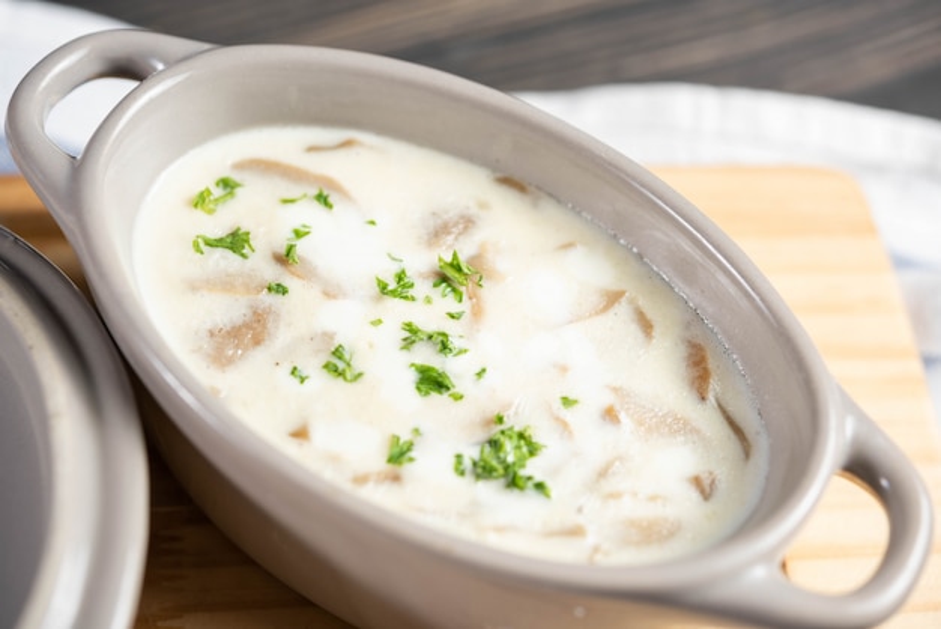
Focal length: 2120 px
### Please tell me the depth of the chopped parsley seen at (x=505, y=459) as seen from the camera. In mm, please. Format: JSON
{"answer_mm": 422}

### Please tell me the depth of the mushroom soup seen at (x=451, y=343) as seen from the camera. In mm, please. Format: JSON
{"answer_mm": 446}

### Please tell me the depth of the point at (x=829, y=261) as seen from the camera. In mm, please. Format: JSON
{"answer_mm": 535}

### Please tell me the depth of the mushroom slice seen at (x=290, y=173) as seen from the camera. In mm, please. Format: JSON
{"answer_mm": 480}

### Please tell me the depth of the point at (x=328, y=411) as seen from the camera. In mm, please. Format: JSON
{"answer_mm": 427}

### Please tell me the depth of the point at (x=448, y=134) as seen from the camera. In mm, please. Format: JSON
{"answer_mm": 484}

